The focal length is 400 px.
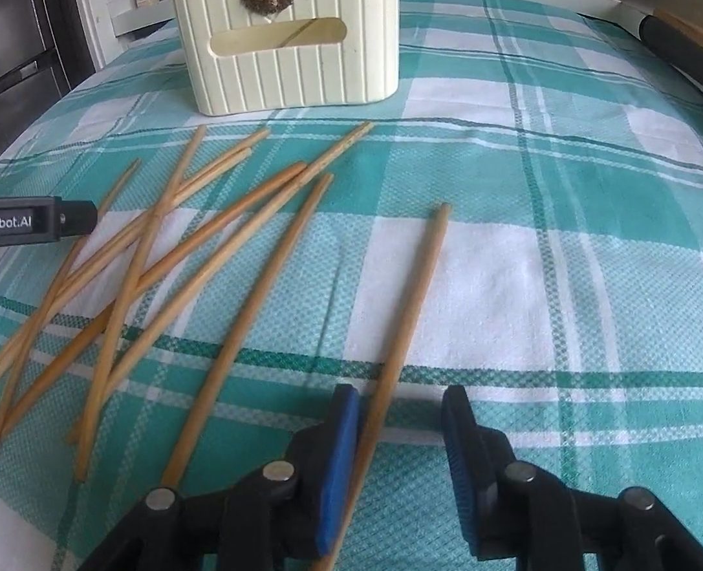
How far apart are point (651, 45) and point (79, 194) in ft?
2.287

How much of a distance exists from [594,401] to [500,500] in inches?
2.98

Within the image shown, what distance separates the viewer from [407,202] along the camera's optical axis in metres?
0.191

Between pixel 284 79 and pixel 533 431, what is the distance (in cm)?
26.2

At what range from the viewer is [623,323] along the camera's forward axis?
135 millimetres

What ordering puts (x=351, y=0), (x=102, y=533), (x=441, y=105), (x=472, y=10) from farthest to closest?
(x=472, y=10) → (x=441, y=105) → (x=351, y=0) → (x=102, y=533)

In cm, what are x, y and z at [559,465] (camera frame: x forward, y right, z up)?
(10.6, 6.6, -5.9)

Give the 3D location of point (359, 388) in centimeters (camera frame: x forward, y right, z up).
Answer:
(13.3, 0.2, -3.5)

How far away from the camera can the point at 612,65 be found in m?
0.331

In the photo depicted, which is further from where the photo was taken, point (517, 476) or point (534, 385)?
point (534, 385)

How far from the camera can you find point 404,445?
0.119 m

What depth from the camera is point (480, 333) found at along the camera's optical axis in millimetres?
142

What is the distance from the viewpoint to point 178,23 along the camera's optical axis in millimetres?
221

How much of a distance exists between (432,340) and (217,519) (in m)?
0.099

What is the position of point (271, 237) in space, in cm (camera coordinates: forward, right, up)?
(18.5, -3.8, 2.3)

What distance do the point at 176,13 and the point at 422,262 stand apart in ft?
0.812

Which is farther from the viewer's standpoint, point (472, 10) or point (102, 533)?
point (472, 10)

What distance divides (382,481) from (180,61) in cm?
50.1

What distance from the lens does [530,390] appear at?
0.409 feet

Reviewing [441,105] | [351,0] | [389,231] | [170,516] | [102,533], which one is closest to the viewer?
[170,516]

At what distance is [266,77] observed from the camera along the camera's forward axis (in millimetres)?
252

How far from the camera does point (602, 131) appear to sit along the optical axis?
23.0cm

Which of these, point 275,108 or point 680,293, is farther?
point 275,108
